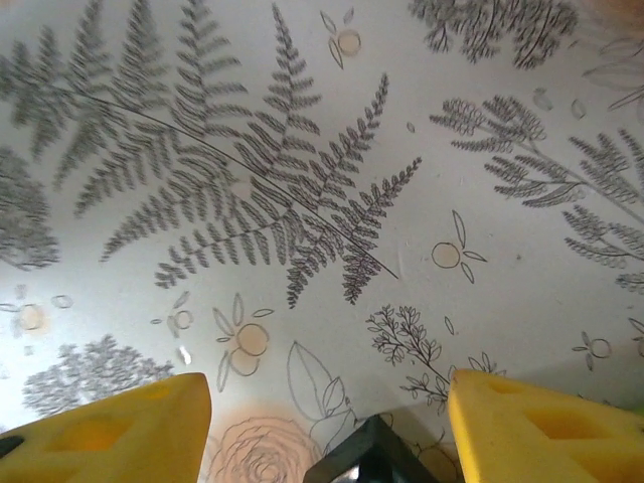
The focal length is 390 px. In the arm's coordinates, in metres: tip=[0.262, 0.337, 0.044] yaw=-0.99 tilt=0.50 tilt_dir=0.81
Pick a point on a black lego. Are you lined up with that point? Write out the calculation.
Black lego: pixel (367, 458)
Where the gripper would land: (341, 358)
Offset right in the picture ≈ 0.008 m
Offset up in the picture ≈ -0.023 m
Picture right, in the arm's axes = (cos(yaw), sin(yaw)) = (cos(-0.99), sin(-0.99)) = (0.549, -0.836)
Picture up, in the arm's axes = (-sin(yaw), cos(yaw)) = (0.836, 0.549)
Move = offset right * picture right + offset up * picture up = 0.008 * (0.549, -0.836) + (-0.023) * (0.836, 0.549) = (-0.015, -0.019) m
Target = tip + move = (0.262, 0.337) + (-0.015, -0.019) = (0.247, 0.318) m
Length of the move = sqrt((-0.015)^2 + (-0.019)^2) = 0.024 m
Lined up (within 0.02 m)? 0.024 >= 0.02, so no
